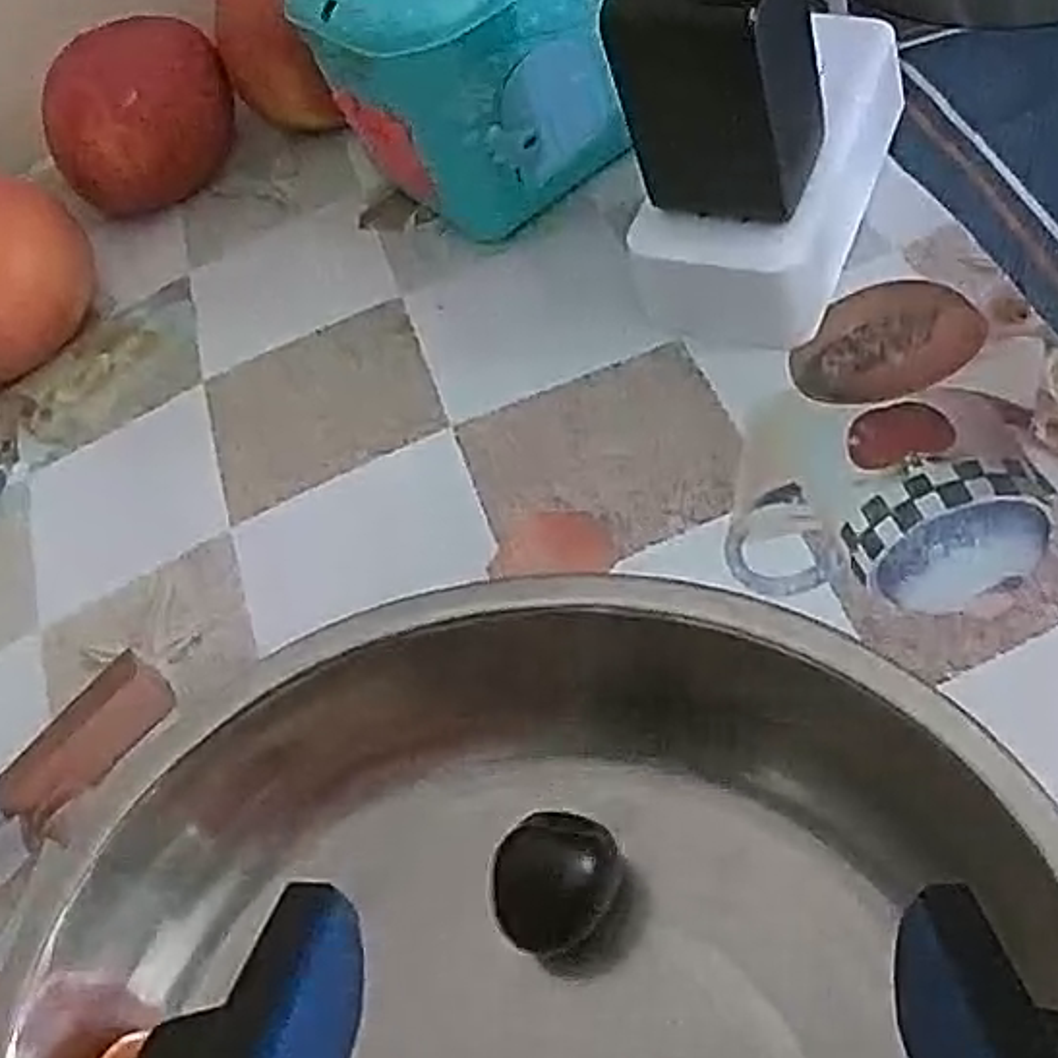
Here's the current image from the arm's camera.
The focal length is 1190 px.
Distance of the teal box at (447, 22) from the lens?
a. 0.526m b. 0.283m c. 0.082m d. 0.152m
b

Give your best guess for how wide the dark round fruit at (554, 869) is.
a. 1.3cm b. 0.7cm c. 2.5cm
c

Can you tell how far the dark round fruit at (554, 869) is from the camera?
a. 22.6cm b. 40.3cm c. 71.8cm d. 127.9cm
a

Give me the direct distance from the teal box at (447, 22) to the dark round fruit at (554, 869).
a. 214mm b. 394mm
a

